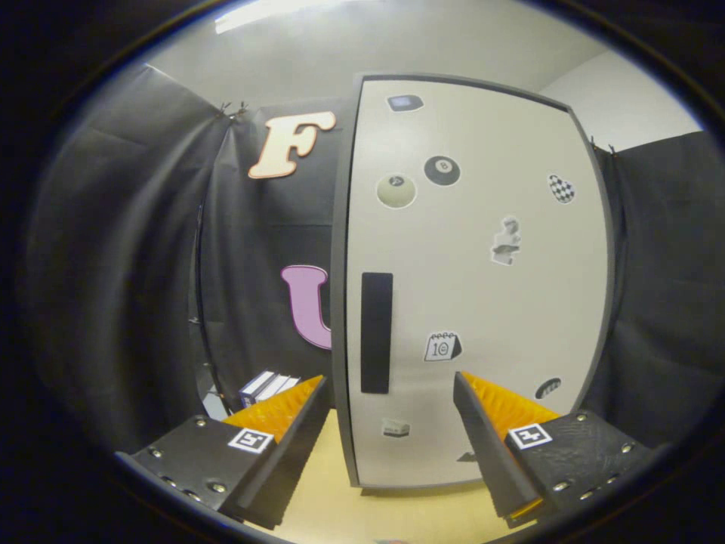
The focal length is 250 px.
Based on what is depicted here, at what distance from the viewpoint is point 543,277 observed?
0.238m

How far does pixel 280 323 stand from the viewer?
72.2cm

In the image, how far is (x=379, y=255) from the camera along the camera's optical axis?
0.853 ft

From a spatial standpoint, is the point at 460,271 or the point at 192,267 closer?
the point at 460,271

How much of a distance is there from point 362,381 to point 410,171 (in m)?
0.282

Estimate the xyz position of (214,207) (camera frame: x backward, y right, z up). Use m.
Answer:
(-0.725, -0.523, 0.258)

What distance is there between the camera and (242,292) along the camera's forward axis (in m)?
0.740

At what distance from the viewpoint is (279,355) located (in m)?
0.721

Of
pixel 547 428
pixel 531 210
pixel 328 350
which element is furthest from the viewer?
pixel 328 350

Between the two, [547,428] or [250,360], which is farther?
[250,360]

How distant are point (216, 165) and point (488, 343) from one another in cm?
100.3

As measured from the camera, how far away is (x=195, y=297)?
2.408ft

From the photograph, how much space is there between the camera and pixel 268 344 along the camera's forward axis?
0.728 metres

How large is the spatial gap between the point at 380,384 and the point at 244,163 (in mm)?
890

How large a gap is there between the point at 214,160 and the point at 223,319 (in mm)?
663

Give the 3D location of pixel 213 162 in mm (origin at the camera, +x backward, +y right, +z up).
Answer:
(-710, -570, 467)

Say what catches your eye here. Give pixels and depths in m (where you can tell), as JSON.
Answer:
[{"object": "calendar sticker", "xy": [442, 347], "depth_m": 0.254}, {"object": "small bust", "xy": [506, 242], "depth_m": 0.243}, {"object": "cabinet", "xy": [472, 279], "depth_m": 0.249}, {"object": "dark vertical handle", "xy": [376, 332], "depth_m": 0.261}, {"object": "checkered heart", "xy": [562, 188], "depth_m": 0.229}, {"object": "black cloth wall", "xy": [132, 287]}]

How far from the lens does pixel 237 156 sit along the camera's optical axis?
2.420 ft
